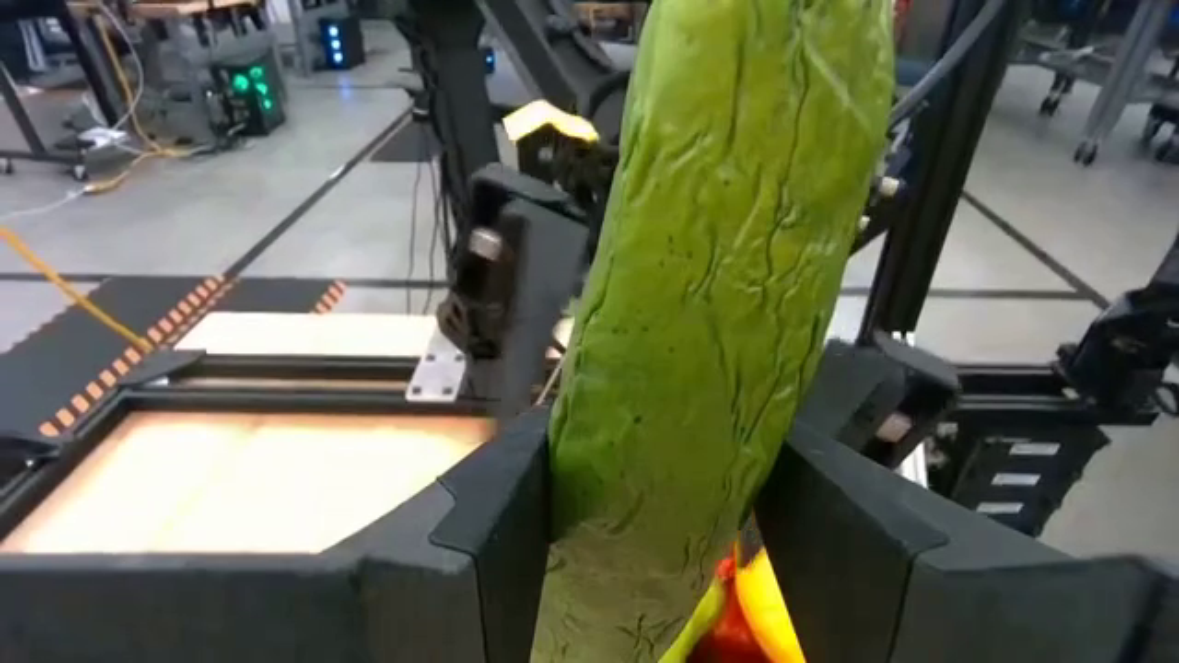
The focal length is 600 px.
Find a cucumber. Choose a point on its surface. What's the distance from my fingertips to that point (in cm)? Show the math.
Where the fingertips would meet: pixel (649, 441), depth ≈ 11.0 cm
Cucumber: pixel (759, 94), depth ≈ 6.7 cm
Ahead = object depth - fingertip depth = 6.7 - 11.0 = -4.3 cm
Right of the fingertips ≈ 0.9 cm
Down from the fingertips ≈ -4.6 cm
Straight-line distance = √(ahead² + right² + down²) = √((-4.3)² + 0.9² + (-4.6)²) = 6.4 cm
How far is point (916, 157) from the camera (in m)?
0.443
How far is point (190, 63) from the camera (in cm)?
390.3
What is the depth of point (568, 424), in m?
0.089
